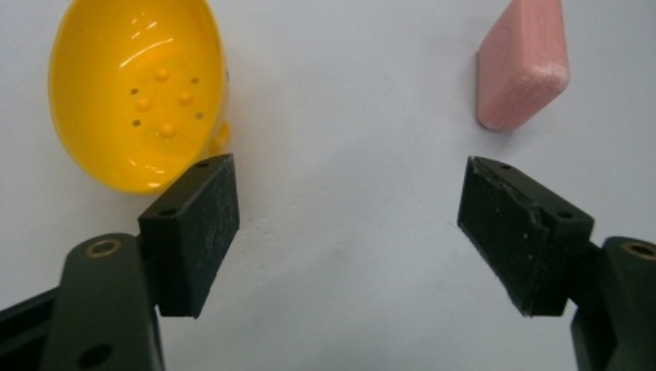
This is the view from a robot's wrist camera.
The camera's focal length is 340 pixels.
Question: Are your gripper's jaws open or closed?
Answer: They are open, with nothing held between them.

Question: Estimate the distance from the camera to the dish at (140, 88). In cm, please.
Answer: 18.1

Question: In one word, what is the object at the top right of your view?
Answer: Soap

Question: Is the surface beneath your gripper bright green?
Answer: No, it's a pale grey-white.

